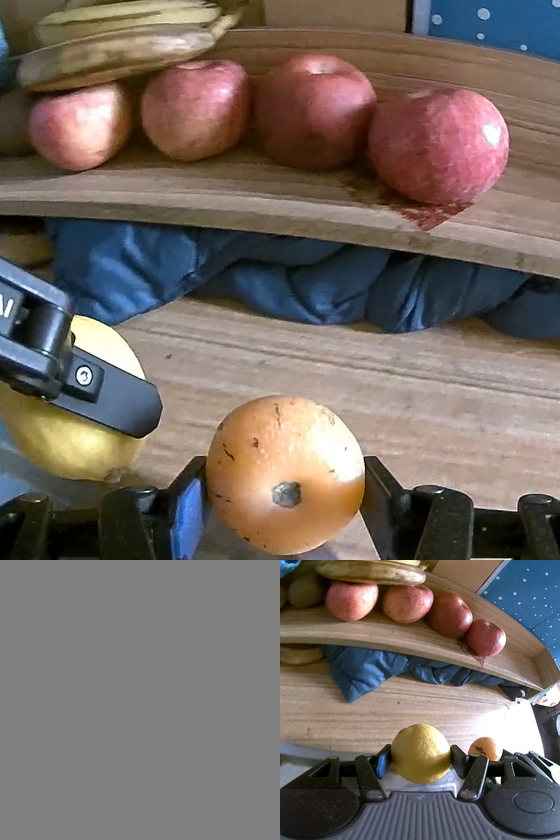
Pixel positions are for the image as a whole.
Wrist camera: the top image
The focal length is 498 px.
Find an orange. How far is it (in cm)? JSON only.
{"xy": [285, 476], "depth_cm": 11.6}
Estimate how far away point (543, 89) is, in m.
0.235
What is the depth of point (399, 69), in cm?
25.4
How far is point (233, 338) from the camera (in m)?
0.267
